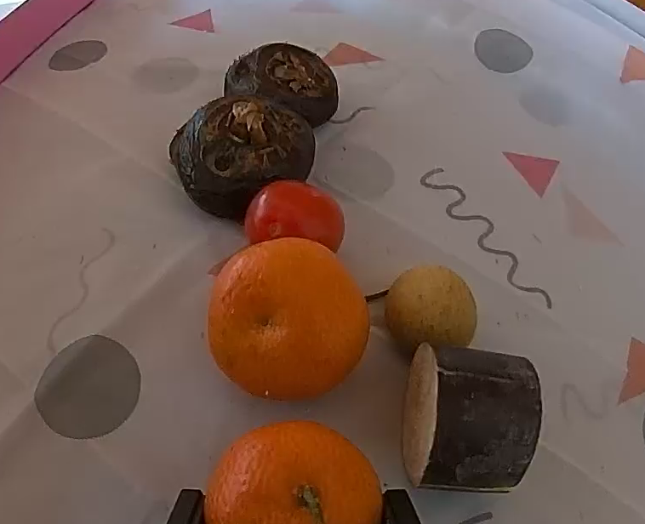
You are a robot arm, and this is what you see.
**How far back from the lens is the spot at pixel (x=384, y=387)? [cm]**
14.5

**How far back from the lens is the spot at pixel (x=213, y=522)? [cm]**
9.6

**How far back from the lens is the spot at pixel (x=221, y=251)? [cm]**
16.8

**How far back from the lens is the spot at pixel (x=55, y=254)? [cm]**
16.3

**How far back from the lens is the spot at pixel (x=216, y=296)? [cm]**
12.9

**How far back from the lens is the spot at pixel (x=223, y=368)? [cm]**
12.8

